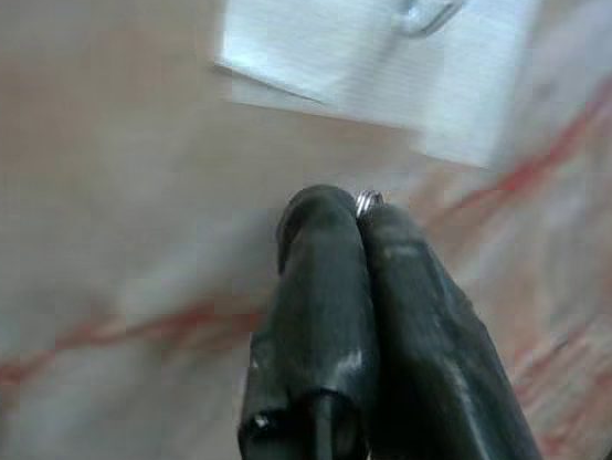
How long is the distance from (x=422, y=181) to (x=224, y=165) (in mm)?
87

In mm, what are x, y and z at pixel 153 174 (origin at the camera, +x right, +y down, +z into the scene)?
(-45, -17, 129)

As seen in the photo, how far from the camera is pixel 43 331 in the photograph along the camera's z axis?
13.4 centimetres

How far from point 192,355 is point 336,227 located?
116 mm

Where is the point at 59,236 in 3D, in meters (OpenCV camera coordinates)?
(-0.070, 0.002, 0.124)

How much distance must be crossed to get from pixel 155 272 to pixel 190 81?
62 mm

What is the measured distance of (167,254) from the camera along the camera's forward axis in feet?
0.470

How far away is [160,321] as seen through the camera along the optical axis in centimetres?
15.4

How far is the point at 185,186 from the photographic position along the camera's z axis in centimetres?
13.5

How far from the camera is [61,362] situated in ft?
0.465

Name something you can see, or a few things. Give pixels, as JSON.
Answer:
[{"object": "taped hook", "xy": [419, 9]}]

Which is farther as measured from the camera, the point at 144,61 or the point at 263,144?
the point at 263,144

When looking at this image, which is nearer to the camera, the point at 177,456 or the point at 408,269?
the point at 408,269

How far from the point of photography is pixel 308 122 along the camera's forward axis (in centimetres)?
14.6

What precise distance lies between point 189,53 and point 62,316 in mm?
88

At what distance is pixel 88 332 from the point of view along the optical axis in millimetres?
142

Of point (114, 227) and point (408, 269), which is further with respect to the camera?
point (114, 227)

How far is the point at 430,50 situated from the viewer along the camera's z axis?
0.159 meters
